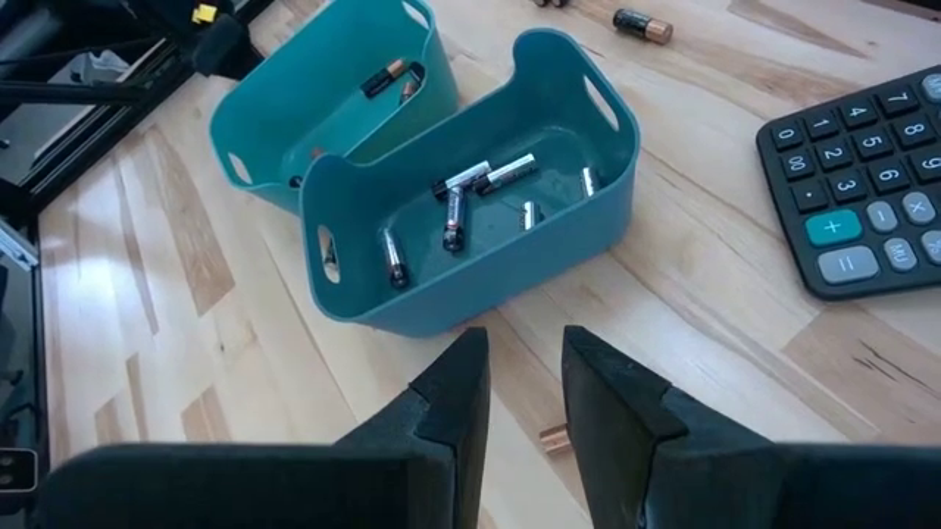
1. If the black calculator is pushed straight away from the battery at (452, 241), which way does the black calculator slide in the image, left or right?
right
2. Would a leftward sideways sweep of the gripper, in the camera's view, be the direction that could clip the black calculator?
no
